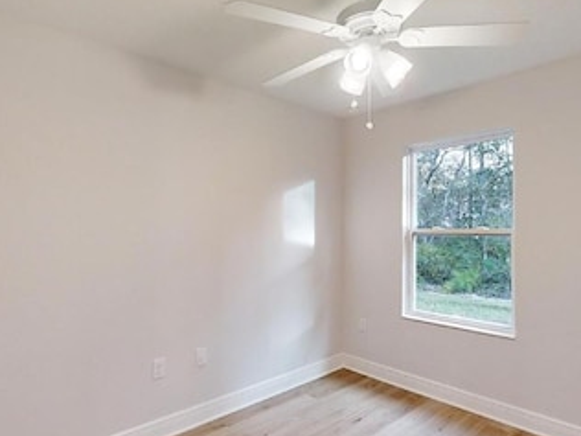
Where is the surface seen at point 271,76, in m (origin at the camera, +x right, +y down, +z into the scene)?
(-0.12, -0.92, 2.86)

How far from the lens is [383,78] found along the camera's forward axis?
2.03 metres

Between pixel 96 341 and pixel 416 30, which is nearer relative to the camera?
pixel 416 30

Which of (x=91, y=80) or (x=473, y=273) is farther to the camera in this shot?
(x=473, y=273)

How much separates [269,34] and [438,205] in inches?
72.1

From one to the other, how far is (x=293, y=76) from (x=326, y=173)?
1.70 metres

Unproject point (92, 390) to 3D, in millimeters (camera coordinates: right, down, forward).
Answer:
(-1029, 905, 2318)

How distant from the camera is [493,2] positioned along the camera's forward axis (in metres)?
1.90

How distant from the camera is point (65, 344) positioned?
7.32 ft

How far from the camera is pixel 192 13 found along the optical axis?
206 cm

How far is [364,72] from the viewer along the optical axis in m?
1.81

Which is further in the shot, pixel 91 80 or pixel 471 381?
pixel 471 381

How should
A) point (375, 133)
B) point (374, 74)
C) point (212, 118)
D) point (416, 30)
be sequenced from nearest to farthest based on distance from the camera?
point (416, 30) → point (374, 74) → point (212, 118) → point (375, 133)

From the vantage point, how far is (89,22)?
2.16 metres

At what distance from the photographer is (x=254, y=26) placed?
2176 mm

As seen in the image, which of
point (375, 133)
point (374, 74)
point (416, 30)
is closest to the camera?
point (416, 30)

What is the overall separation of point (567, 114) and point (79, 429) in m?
3.18

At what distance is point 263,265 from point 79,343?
130 cm

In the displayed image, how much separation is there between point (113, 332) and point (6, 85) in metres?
1.32

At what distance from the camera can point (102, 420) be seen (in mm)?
2349

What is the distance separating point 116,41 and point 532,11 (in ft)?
6.74

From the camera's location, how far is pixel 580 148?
8.14ft

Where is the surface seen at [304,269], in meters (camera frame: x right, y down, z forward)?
(0.12, 0.41, 3.50)
